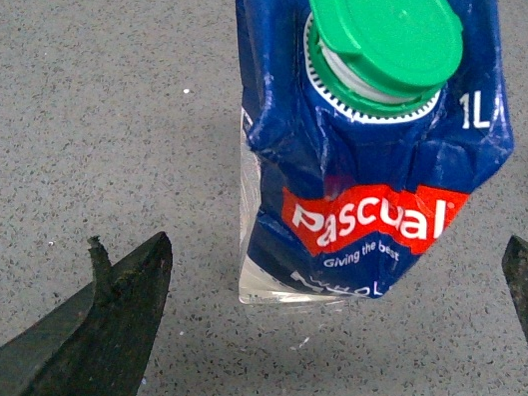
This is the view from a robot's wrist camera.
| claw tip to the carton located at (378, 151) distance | 2.9 cm |
